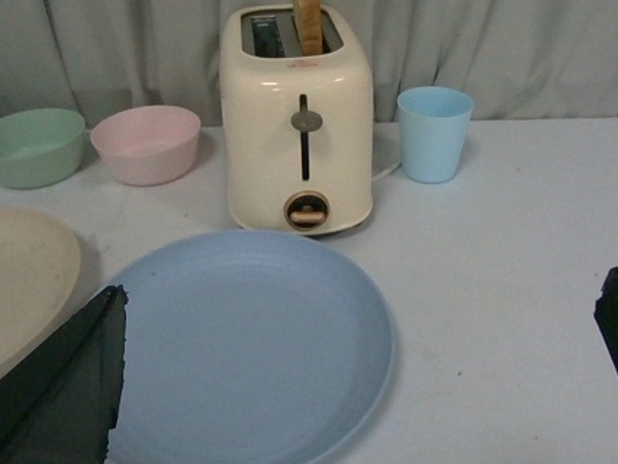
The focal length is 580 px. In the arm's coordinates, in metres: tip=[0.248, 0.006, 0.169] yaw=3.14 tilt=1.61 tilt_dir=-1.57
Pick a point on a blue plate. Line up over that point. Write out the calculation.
Blue plate: pixel (260, 347)
Where the gripper would land: below the picture
Gap right in the picture ≈ -0.039 m
Gap up in the picture ≈ 0.235 m
Picture right, in the arm's axes = (cos(yaw), sin(yaw)) = (cos(3.14), sin(3.14)) = (-1.000, 0.002)
Picture up, in the arm's axes = (-sin(yaw), cos(yaw)) = (-0.002, -1.000)
Move = gap right * picture right + gap up * picture up = -0.039 * (-1.000, 0.002) + 0.235 * (-0.002, -1.000) = (0.039, -0.235) m
New position = tip + move = (0.248, 0.006) + (0.039, -0.235) = (0.287, -0.229) m
Length of the move = sqrt(0.039^2 + (-0.235)^2) = 0.238 m
Lined up to begin with (within 0.02 m)? 0.238 >= 0.02, so no
